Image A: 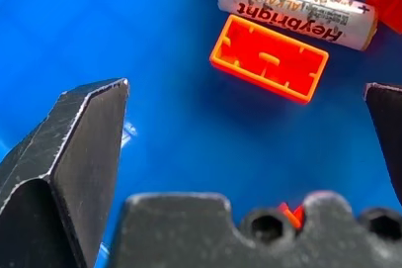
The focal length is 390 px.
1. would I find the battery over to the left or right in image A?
Right.
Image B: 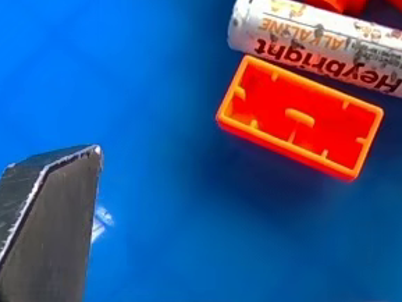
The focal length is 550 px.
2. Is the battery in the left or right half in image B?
Right.
